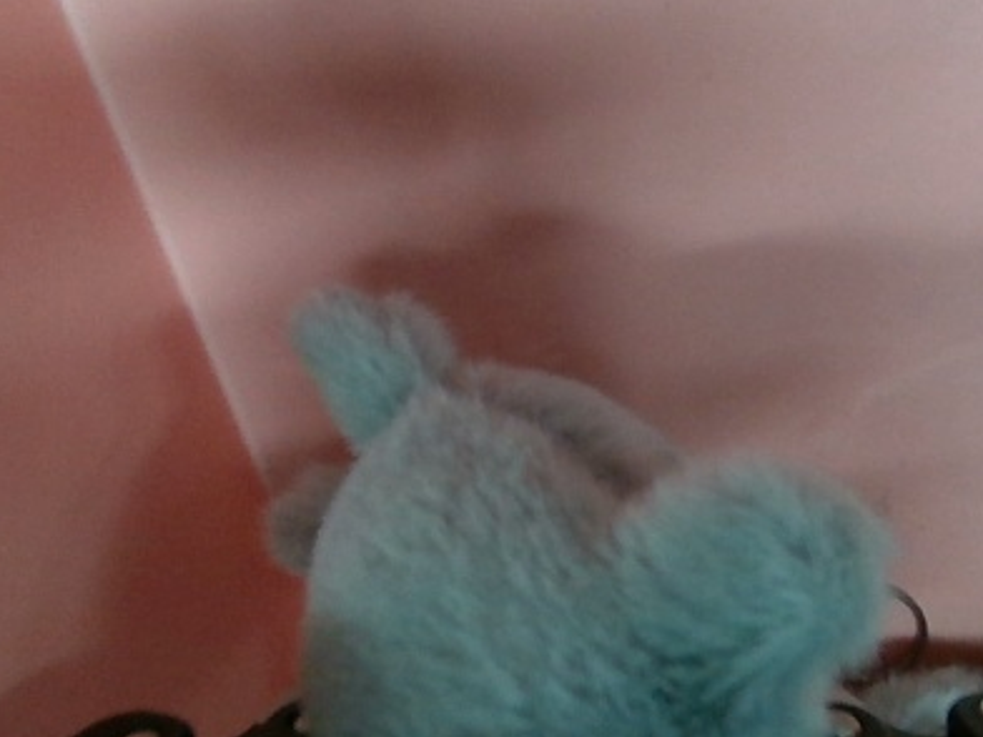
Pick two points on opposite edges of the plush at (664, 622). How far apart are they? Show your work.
Real size ≈ 6.5 cm
Endpoints: (302, 573), (874, 651)
Size in pixels = √((874 − 302)² + (651 − 573)²) = 577 px
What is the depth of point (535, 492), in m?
0.107
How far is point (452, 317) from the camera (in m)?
0.171
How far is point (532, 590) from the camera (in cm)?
9.9
